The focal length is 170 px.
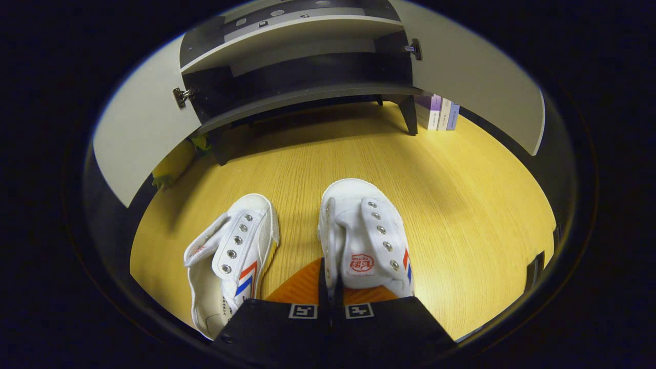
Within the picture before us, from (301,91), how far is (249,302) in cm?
34.6

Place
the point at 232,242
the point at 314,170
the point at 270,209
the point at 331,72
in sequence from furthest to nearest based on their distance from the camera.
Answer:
the point at 331,72
the point at 314,170
the point at 270,209
the point at 232,242

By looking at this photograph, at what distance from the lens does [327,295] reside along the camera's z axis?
3.36 inches

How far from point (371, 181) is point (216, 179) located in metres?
0.34

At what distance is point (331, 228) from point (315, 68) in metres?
0.53

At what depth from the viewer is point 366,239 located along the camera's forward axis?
4.74 inches

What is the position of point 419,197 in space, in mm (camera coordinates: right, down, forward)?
(132, 15, 211)

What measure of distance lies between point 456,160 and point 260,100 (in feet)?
1.41

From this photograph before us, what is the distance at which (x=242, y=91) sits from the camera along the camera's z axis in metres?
0.40

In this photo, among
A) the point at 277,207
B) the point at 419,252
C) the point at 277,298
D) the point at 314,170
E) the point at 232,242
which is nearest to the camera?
the point at 277,298

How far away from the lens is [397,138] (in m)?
0.32

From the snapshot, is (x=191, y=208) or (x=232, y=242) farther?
(x=191, y=208)

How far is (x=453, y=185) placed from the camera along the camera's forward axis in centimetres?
21.3

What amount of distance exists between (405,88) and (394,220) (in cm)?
26.5

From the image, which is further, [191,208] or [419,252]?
[191,208]

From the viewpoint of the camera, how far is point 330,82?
0.31 metres

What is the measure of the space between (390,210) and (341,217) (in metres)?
0.05

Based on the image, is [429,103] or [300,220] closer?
[300,220]

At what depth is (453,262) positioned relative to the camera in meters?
0.13

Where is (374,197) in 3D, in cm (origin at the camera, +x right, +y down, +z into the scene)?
(4.9, 1.1, 16.6)

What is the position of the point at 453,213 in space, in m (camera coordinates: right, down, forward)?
(0.178, 0.040, 0.181)

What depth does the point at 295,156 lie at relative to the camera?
328mm

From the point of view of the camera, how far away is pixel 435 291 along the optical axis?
0.12 metres
